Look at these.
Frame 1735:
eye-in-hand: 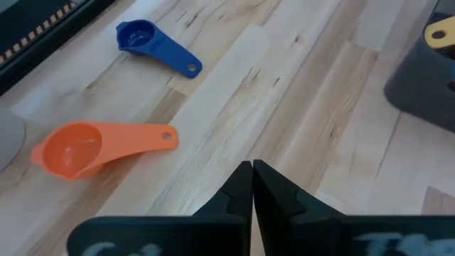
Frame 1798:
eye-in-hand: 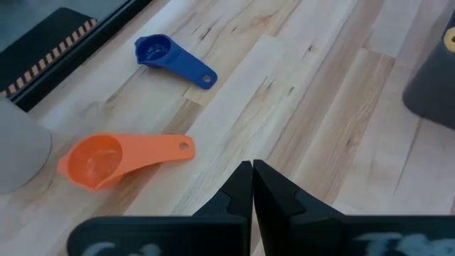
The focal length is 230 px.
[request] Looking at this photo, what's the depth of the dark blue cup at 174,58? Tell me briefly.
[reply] Looks like 30.7 cm.
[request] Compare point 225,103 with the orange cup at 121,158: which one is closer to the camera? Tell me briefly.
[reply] It looks like the orange cup at 121,158 is nearer.
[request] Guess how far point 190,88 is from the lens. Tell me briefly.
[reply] 30.7 cm.
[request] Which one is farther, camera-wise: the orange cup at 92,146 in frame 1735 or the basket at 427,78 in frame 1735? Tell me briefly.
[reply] Farther: the orange cup
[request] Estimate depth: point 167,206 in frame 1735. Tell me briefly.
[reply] Depth: 22.7 cm.
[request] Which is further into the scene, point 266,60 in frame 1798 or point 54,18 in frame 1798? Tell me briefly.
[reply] That would be point 54,18 in frame 1798.
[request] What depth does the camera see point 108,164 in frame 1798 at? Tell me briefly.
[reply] 25.8 cm, roughly.
